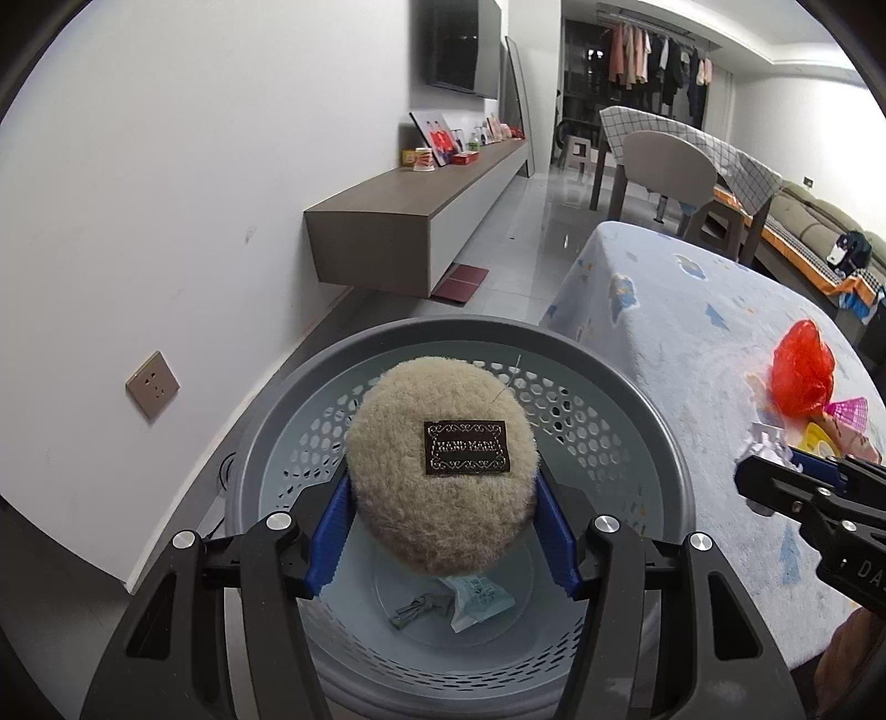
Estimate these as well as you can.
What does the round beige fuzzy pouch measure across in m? 0.06
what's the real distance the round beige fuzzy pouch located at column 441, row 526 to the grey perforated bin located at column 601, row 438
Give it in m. 0.19
